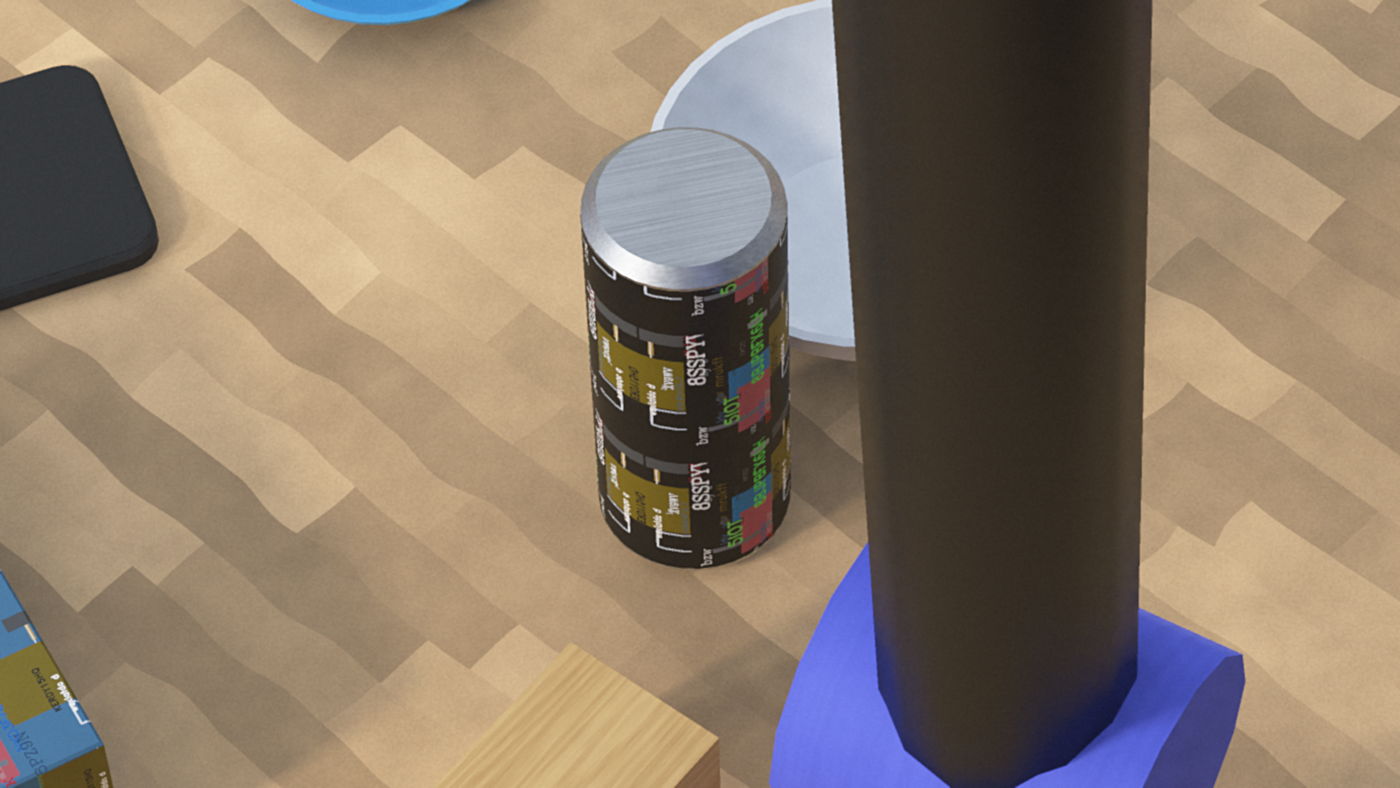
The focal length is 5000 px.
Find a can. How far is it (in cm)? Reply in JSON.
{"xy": [689, 345], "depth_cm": 128.3}
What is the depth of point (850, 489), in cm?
138.6
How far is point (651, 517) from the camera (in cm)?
135.0
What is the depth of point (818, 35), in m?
1.442
